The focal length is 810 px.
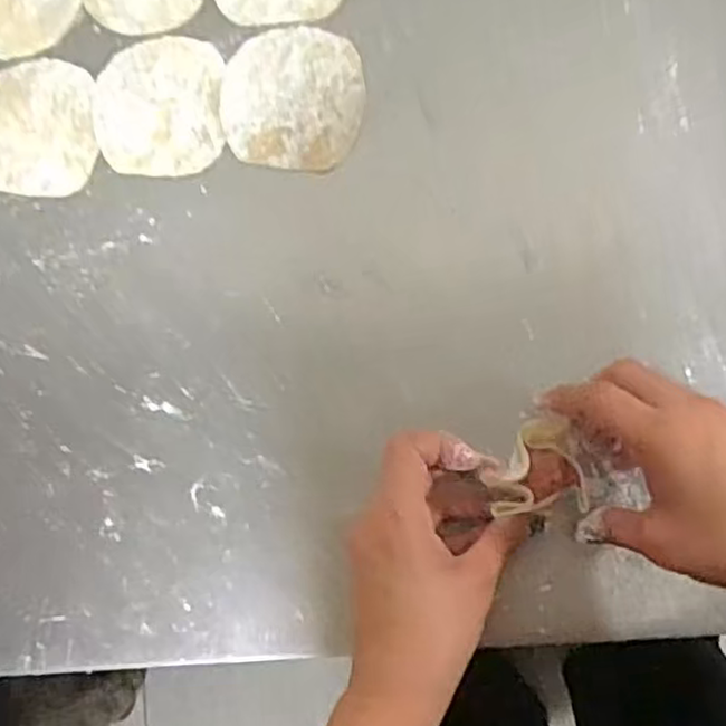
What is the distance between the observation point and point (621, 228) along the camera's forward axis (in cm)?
43.1

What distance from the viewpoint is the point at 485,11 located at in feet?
1.505

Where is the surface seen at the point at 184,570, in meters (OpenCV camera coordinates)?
(-0.098, 0.114, 0.434)

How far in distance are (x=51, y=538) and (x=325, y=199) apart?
0.242 m

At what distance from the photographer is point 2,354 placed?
0.467 metres

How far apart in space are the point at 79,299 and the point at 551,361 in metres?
0.264

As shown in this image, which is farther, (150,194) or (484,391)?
(150,194)

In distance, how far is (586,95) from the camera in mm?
444

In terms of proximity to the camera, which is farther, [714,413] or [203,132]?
[203,132]

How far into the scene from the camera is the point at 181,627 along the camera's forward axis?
0.426m

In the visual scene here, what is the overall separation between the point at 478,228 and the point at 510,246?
0.020m

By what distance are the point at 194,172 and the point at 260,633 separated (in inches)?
10.15

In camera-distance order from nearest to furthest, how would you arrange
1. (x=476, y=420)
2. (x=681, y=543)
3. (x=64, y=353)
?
(x=681, y=543)
(x=476, y=420)
(x=64, y=353)

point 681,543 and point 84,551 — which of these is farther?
point 84,551

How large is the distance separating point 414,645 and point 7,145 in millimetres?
365

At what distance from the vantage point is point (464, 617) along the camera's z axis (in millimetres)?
357

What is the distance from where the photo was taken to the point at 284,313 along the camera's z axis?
44.4cm

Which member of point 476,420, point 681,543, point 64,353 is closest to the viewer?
point 681,543

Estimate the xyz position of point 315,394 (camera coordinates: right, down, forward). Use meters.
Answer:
(-0.025, 0.018, 0.433)

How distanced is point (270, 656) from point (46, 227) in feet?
0.901

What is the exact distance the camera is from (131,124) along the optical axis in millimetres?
478

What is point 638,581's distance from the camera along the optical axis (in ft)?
1.313

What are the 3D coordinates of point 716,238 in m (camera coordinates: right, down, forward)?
(0.181, -0.062, 0.422)
